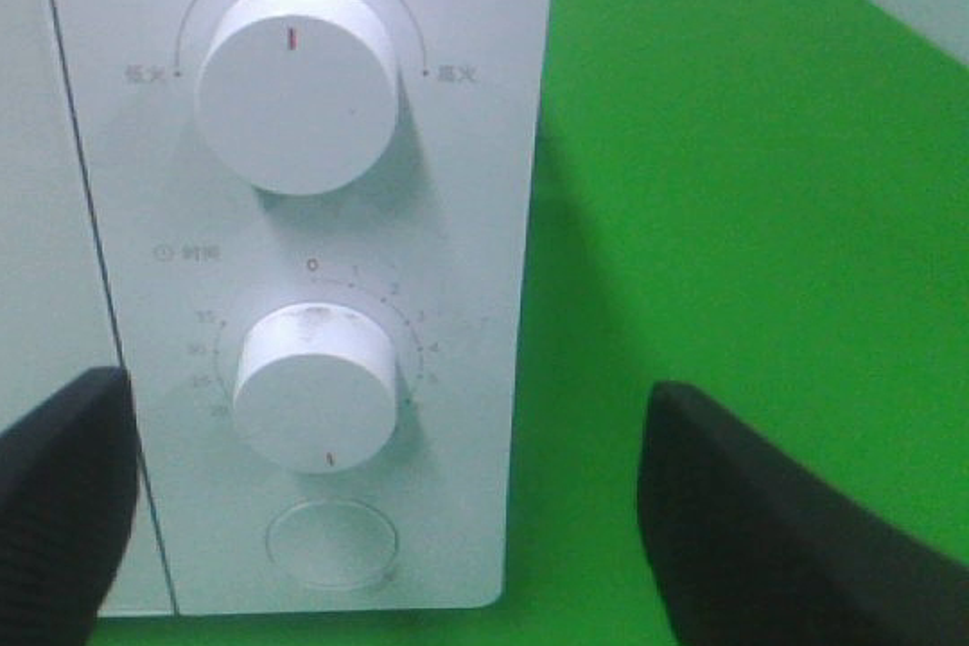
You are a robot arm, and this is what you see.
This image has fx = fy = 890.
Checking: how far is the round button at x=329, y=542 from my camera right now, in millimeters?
234 millimeters.
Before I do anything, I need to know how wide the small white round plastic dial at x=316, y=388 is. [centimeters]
3.4 centimeters.
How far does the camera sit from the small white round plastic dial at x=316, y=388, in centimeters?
19.1 centimeters.
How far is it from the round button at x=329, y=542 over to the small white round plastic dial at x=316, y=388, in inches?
2.5 inches.
